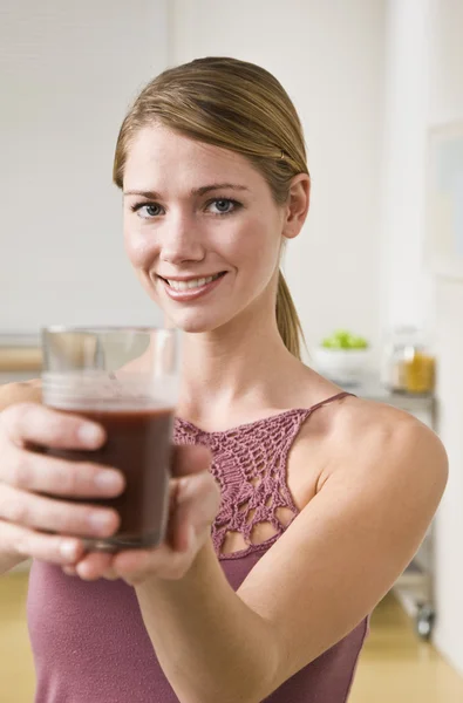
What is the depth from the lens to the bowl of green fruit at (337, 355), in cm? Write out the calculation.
Opposite edges: (313, 351), (366, 371)
Actual size across the view: about 23.5 cm
Size in the image = sqrt((366 - 313)^2 + (371 - 351)^2) = 57 px
Focal length: about 1150 px
Distance = focal length * actual size / size in the image = 1150 * 23.5 / 57 = 474.1 cm
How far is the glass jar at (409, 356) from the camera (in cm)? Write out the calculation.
Opposite edges: (408, 326), (408, 394)
Actual size across the view: about 25.8 cm
Size in the image = 394 - 326 = 68 px
Distance = focal length * actual size / size in the image = 1150 * 25.8 / 68 = 436.3 cm
